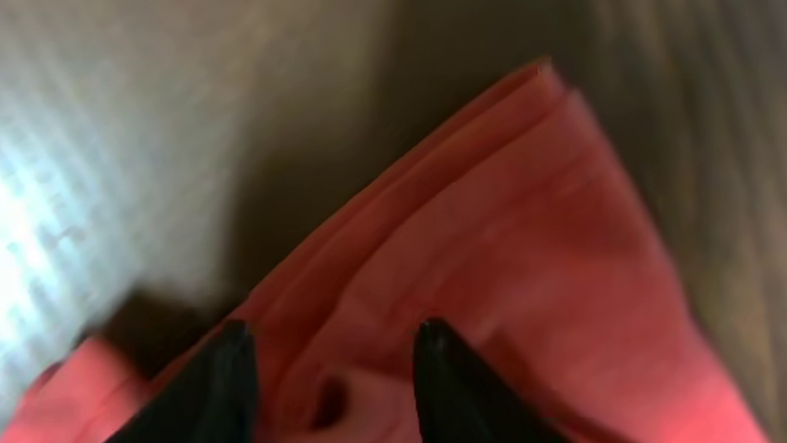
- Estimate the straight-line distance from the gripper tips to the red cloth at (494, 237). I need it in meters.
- 0.060 meters
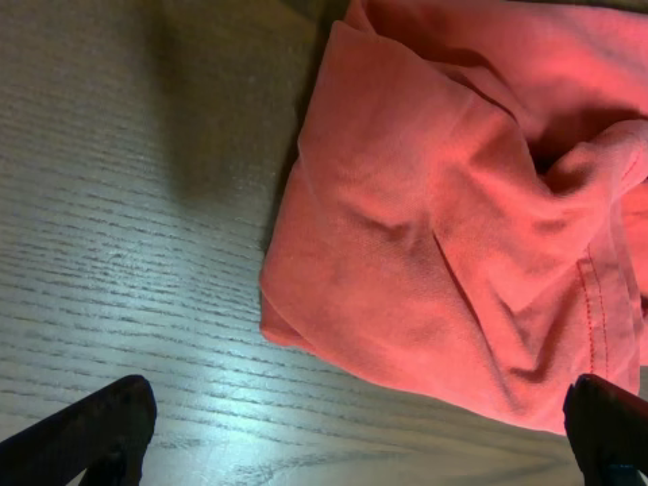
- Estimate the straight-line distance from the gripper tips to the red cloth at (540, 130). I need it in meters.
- 0.152 meters
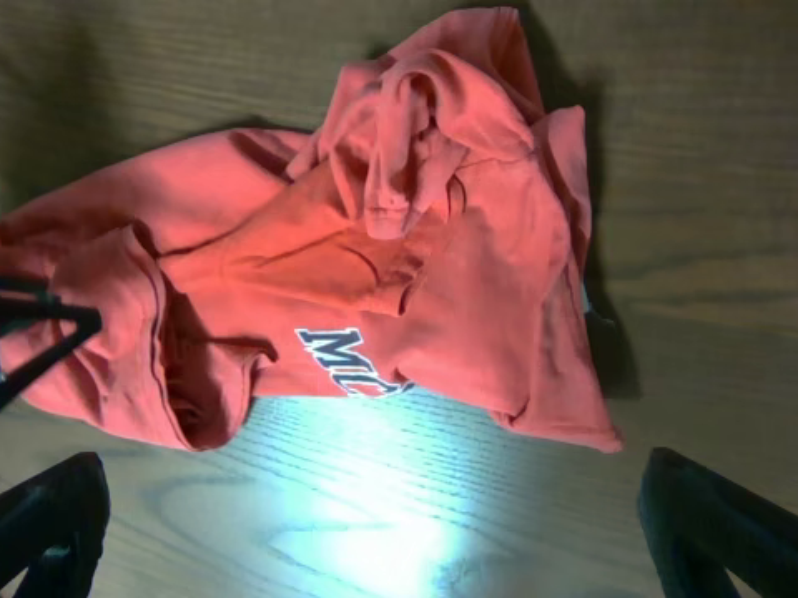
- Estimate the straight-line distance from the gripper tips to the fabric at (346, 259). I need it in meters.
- 0.233 meters
